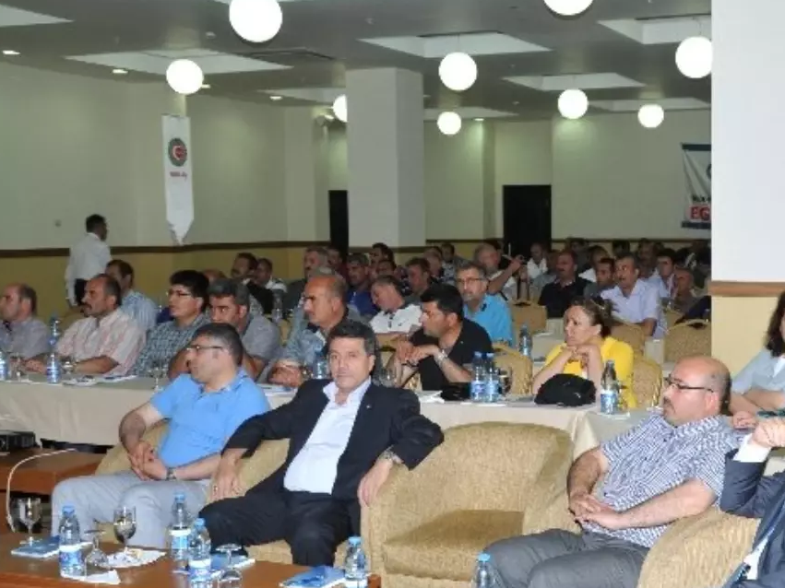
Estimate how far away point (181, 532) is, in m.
3.648
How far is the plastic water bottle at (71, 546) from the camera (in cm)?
356.1
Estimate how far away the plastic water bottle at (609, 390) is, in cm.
493.4
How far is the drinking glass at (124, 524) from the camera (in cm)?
370.5
